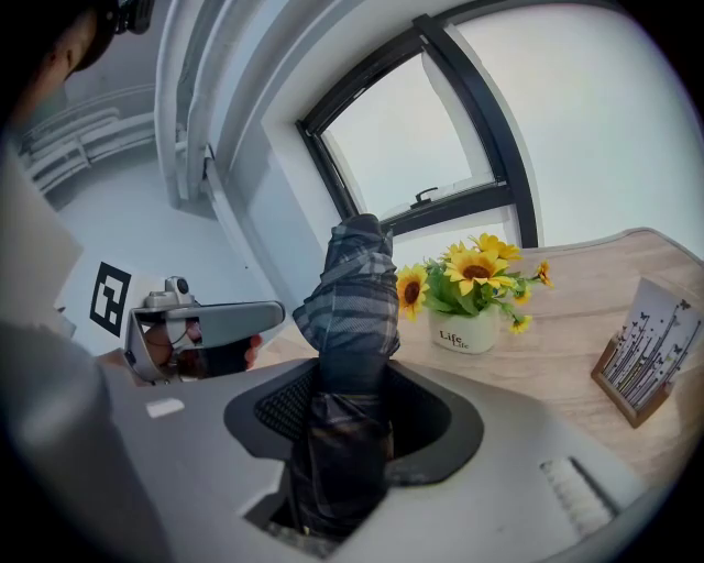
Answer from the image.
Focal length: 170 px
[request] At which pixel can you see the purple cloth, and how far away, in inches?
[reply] no purple cloth in this image
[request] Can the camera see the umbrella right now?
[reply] yep
